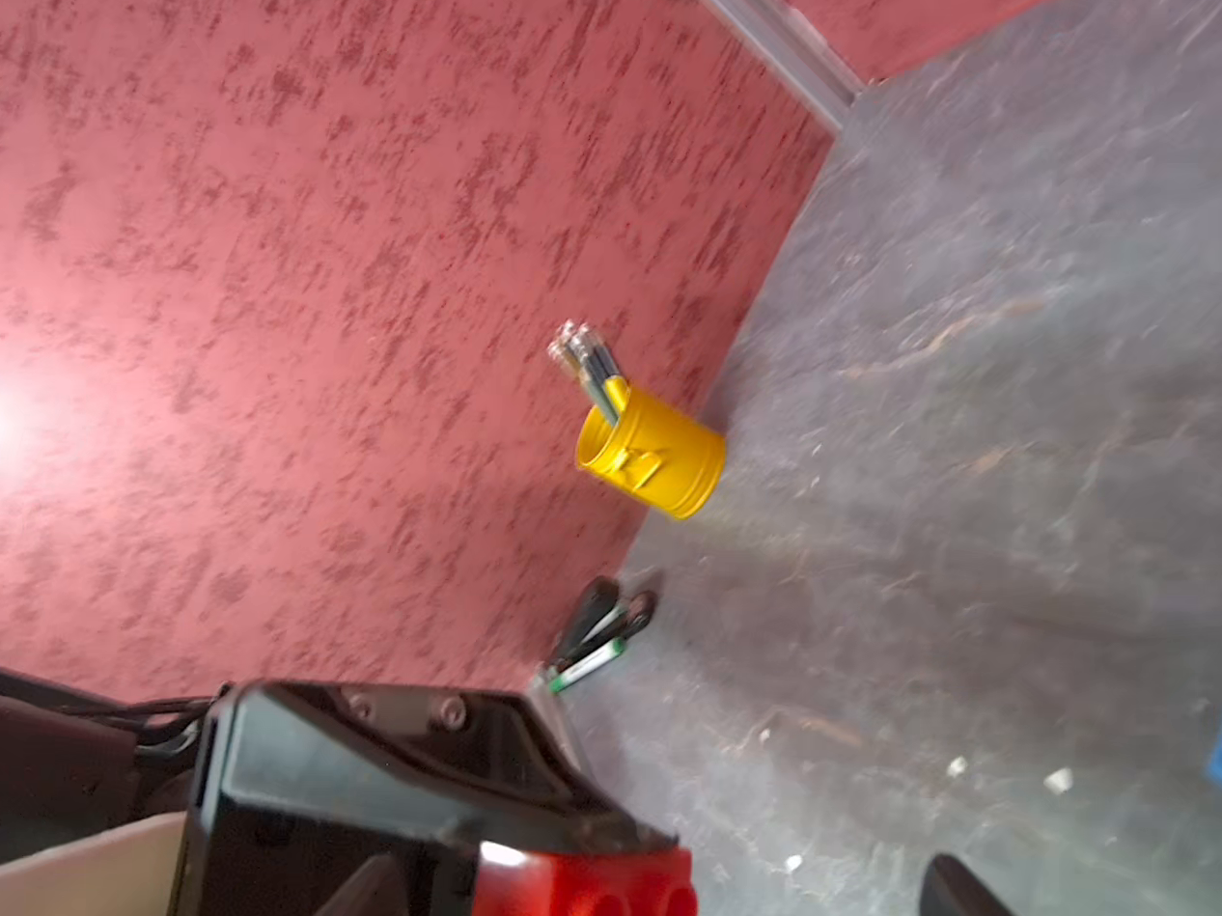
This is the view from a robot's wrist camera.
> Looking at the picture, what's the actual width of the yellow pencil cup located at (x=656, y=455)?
The yellow pencil cup located at (x=656, y=455) is approximately 84 mm in width.
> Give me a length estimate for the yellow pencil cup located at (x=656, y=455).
The length of the yellow pencil cup located at (x=656, y=455) is about 141 mm.
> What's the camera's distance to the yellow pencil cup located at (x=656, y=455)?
The depth of the yellow pencil cup located at (x=656, y=455) is 595 mm.
